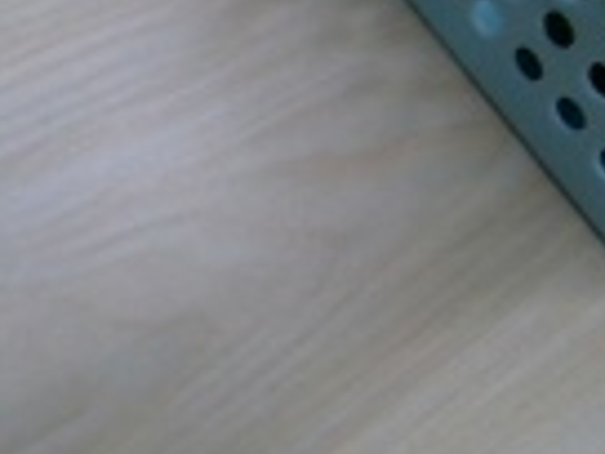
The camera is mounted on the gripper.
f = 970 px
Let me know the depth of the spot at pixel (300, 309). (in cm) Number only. 22
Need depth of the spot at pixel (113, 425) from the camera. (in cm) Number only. 20
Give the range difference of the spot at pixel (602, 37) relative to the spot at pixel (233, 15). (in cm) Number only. -4
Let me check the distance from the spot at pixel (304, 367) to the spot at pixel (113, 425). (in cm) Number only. 4
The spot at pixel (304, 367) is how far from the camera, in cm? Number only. 22
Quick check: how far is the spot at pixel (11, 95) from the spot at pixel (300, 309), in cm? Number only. 9
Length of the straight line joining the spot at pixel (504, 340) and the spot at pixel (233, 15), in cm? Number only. 10
